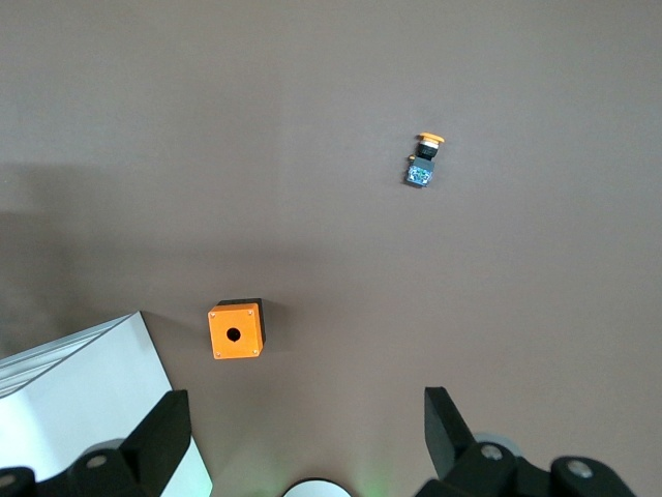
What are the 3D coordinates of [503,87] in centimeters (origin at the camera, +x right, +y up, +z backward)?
(26.0, 24.8, -60.7)

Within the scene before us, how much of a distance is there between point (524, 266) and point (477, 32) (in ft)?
1.22

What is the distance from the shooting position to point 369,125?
0.62 meters

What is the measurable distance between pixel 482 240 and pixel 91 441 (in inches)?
24.02

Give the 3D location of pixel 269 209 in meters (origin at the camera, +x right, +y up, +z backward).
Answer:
(-0.103, 0.065, -0.646)

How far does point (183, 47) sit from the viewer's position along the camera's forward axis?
0.61 meters

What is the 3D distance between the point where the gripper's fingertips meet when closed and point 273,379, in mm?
562

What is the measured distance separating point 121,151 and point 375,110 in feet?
1.34

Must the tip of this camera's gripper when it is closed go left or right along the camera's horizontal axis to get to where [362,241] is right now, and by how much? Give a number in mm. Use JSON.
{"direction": "right", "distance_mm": 58}

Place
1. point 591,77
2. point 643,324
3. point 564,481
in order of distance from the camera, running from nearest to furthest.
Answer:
1. point 564,481
2. point 591,77
3. point 643,324

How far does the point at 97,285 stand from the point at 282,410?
0.38 meters

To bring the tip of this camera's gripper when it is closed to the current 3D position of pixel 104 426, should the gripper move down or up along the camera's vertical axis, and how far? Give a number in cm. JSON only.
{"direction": "down", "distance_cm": 16.5}

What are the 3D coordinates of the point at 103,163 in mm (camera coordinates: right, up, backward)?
(-369, 140, -639)

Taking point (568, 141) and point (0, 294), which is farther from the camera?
point (0, 294)

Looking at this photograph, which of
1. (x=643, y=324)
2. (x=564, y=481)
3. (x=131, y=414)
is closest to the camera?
(x=564, y=481)

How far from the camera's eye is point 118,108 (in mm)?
625

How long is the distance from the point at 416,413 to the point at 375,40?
615mm

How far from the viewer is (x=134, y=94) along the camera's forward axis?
0.62m

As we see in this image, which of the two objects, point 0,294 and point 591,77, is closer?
point 591,77

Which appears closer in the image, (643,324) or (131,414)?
(131,414)

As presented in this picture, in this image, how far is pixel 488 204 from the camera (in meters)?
0.64

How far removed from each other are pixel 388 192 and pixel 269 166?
0.634 feet

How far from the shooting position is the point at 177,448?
0.14m

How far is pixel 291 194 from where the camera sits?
642 millimetres

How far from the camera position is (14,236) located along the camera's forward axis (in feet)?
2.17

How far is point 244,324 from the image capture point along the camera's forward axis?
614 millimetres

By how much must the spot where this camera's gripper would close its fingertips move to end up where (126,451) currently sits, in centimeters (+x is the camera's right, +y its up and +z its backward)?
(-4.9, 0.2, 4.9)
